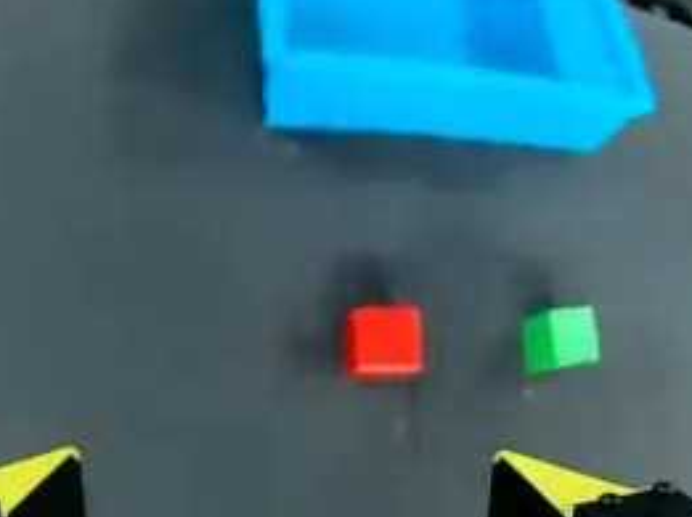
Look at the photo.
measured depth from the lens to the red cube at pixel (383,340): 9.9 inches.
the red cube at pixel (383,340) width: 1.5 inches.
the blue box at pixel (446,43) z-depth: 13.6 inches.
